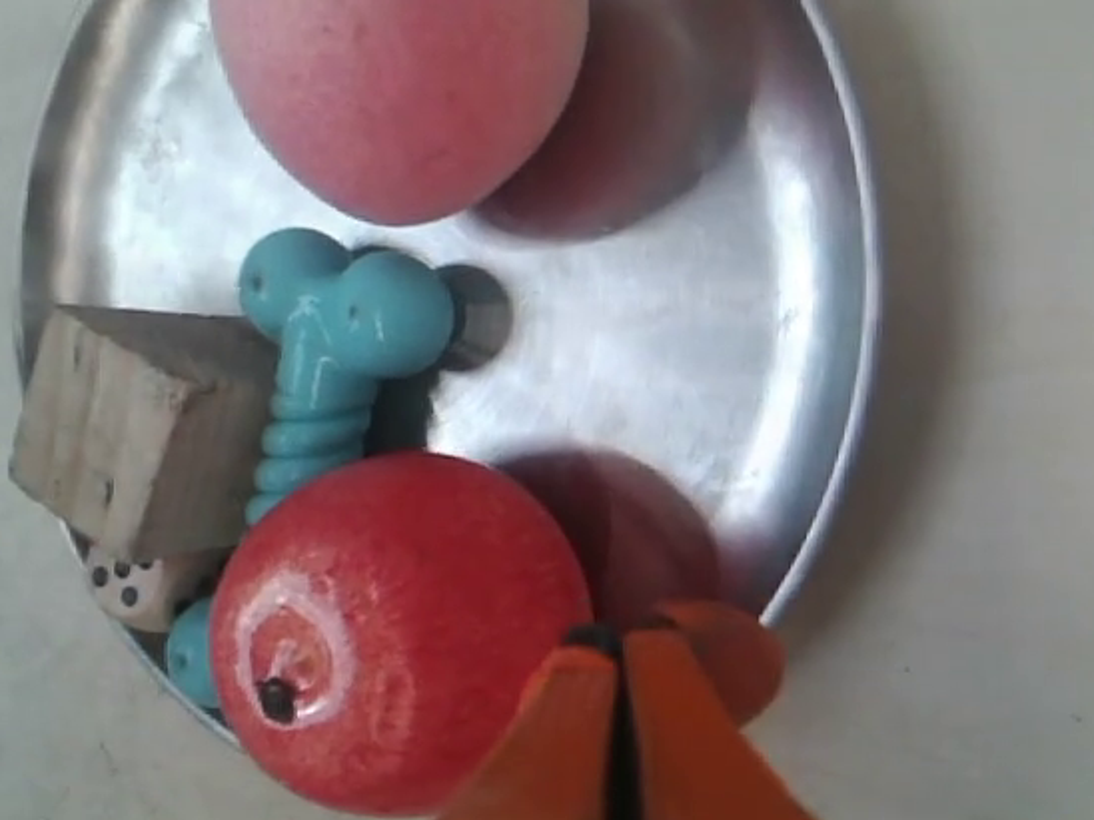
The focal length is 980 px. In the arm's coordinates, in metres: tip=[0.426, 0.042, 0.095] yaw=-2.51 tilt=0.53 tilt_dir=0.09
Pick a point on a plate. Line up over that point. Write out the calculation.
Plate: pixel (661, 364)
Spot straight below the gripper: (824, 550)
Error right in the image ≈ -0.044 m
Error up in the image ≈ 0.038 m
Image right, in the arm's axes = (cos(yaw), sin(yaw)) = (cos(-2.51), sin(-2.51)) = (-0.807, -0.590)
Image up, in the arm's axes = (-sin(yaw), cos(yaw)) = (0.590, -0.807)
Move = error right * image right + error up * image up = -0.044 * (-0.807, -0.590) + 0.038 * (0.590, -0.807) = (0.058, -0.005) m
New position = tip + move = (0.426, 0.042) + (0.058, -0.005) = (0.484, 0.037) m
Distance to move = sqrt(0.058^2 + (-0.005)^2) = 0.058 m
Lined up before moving (within 0.02 m)? 0.058 >= 0.02, so no
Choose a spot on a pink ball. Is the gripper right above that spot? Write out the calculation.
Pink ball: pixel (400, 108)
Spot straight below the gripper: (824, 550)
Error right in the image ≈ -0.076 m
Error up in the image ≈ 0.088 m
Image right, in the arm's axes = (cos(yaw), sin(yaw)) = (cos(-2.51), sin(-2.51)) = (-0.807, -0.590)
Image up, in the arm's axes = (-sin(yaw), cos(yaw)) = (0.590, -0.807)
Move = error right * image right + error up * image up = -0.076 * (-0.807, -0.590) + 0.088 * (0.590, -0.807) = (0.113, -0.026) m
New position = tip + move = (0.426, 0.042) + (0.113, -0.026) = (0.539, 0.016) m
Distance to move = sqrt(0.113^2 + (-0.026)^2) = 0.116 m
Lined up (within 0.02 m)? 0.116 >= 0.02, so no
